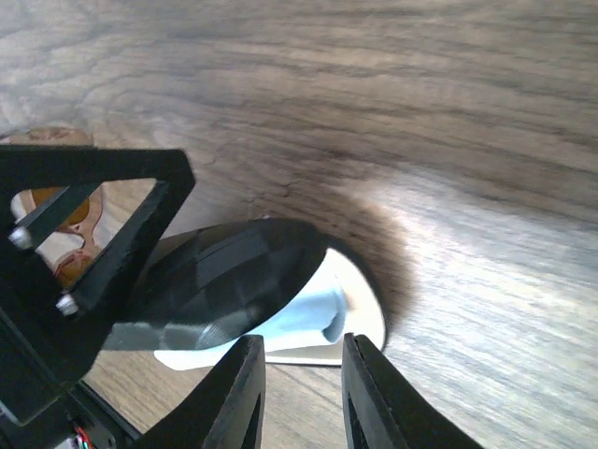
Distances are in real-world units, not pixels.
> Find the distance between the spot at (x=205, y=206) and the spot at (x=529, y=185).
147 millimeters.
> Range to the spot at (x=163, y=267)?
121 millimeters.
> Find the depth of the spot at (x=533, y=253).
115 millimeters.
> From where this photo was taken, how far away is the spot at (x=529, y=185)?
110 millimeters.
